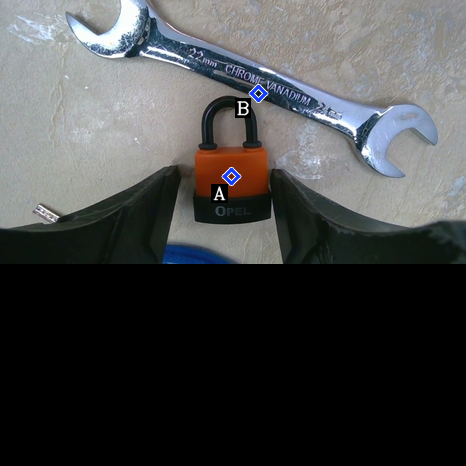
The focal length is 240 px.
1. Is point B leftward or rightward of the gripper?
right
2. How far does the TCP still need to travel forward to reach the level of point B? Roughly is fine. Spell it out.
three centimetres
